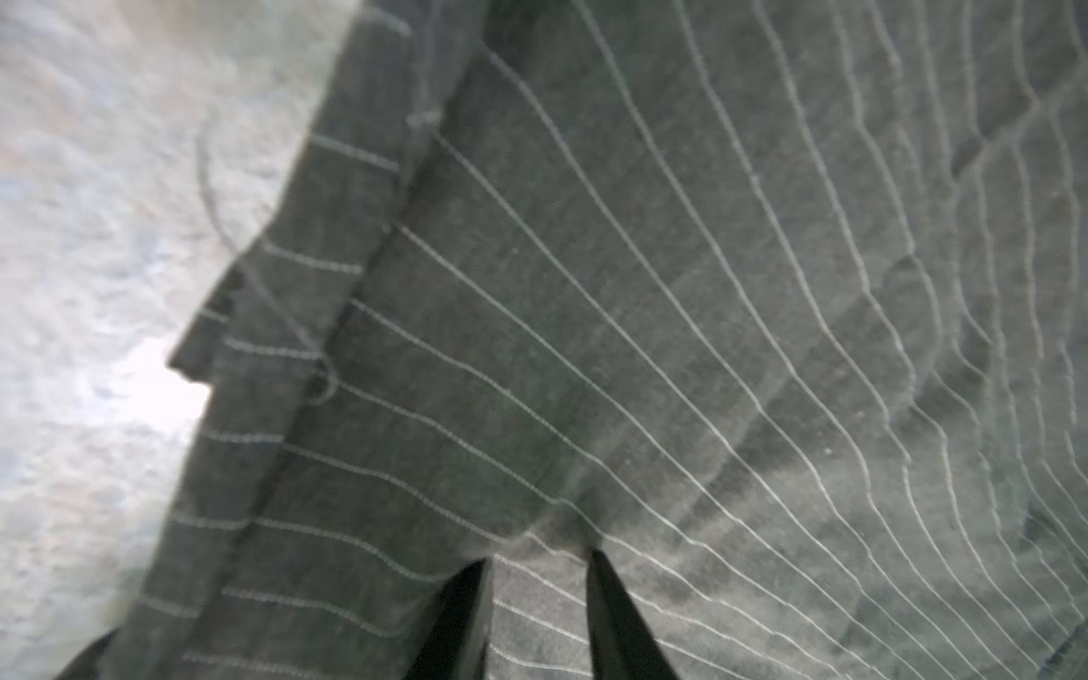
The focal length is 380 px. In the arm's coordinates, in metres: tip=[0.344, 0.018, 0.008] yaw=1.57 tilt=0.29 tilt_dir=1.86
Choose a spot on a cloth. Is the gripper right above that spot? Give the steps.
Cloth: pixel (666, 260)
Where the gripper would land: (532, 567)
Error right in the image ≈ 0.025 m
Error up in the image ≈ 0.070 m
Image right, in the arm's axes = (cos(yaw), sin(yaw)) = (cos(1.57), sin(1.57)) = (0.001, 1.000)
Image up, in the arm's axes = (-sin(yaw), cos(yaw)) = (-1.000, 0.001)
Move = error right × image right + error up × image up = 0.025 × (0.001, 1.000) + 0.070 × (-1.000, 0.001) = (-0.070, 0.025) m
Target = tip + move = (0.344, 0.018) + (-0.070, 0.025) = (0.274, 0.043) m
Distance to move = √((-0.070)² + 0.025²) = 0.074 m
Lined up (within 0.02 m)? 0.074 ≥ 0.02, so no
